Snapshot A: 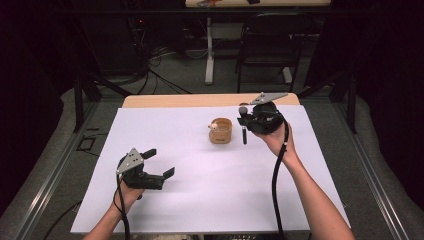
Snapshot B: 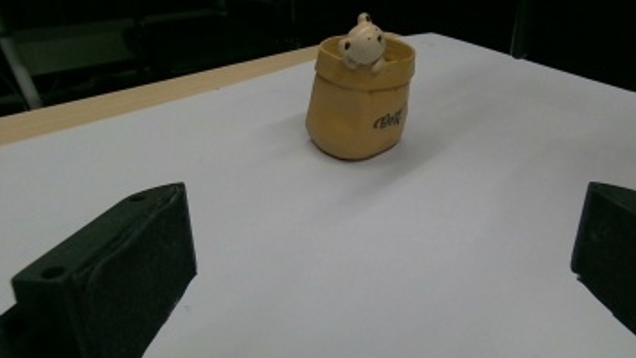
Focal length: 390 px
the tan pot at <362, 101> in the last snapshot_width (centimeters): 7.3
